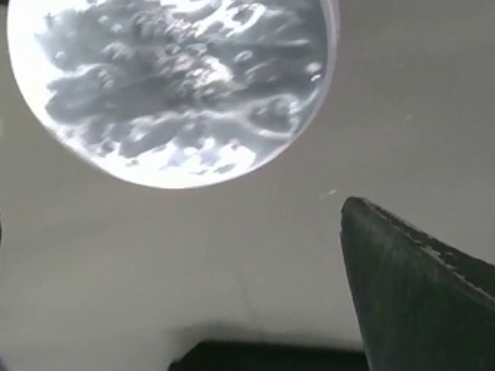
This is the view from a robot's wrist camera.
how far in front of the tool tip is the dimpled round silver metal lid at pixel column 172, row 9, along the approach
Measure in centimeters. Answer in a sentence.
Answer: Measured along the approach axis, the fingertips are short of the dimpled round silver metal lid at pixel column 172, row 9 by 3.5 centimeters.
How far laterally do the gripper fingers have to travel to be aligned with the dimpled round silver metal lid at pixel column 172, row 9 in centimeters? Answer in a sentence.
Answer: The side-to-side move that centers the gripper on the dimpled round silver metal lid at pixel column 172, row 9 is 0.1 centimeters to the right.
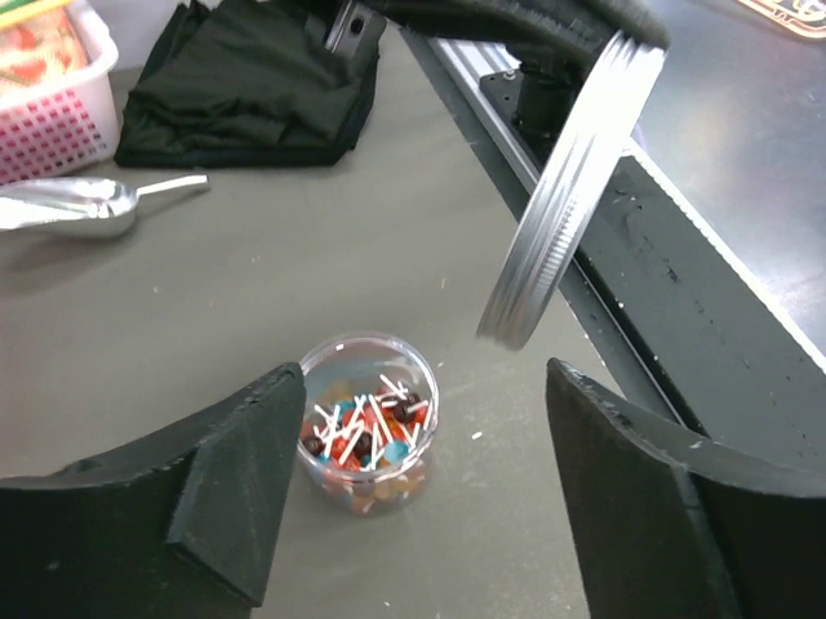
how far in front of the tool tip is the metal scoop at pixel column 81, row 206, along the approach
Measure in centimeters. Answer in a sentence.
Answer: Measured along the approach axis, the fingertips are short of the metal scoop at pixel column 81, row 206 by 25.6 centimeters.
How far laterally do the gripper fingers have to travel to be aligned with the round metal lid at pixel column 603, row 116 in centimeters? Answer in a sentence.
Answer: The side-to-side move that centers the gripper on the round metal lid at pixel column 603, row 116 is 4.1 centimeters to the right.
